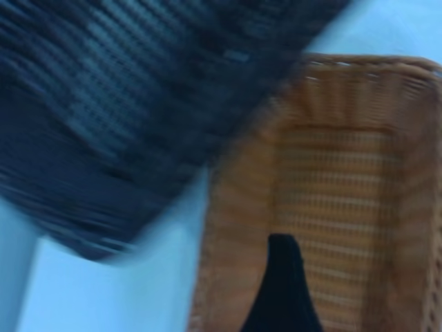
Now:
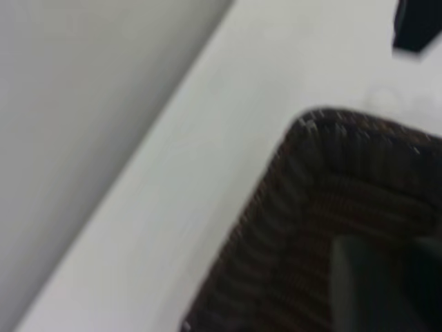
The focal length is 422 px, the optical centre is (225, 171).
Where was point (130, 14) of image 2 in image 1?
out of view
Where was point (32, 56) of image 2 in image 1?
out of view
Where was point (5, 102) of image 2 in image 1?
out of view
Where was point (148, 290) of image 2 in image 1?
[119, 289]
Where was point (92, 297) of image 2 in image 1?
[60, 312]
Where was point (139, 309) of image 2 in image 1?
[114, 312]
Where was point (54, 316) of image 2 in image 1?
out of view
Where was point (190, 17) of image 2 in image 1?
out of view
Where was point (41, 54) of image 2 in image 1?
out of view
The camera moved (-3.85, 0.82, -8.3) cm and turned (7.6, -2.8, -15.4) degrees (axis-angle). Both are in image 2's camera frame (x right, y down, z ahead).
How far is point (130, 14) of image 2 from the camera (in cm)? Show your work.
In image 1: out of view, so can't triangulate
Depth ≈ 68.5 cm
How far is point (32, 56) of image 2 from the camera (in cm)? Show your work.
In image 1: out of view, so can't triangulate
Depth ≈ 57.6 cm
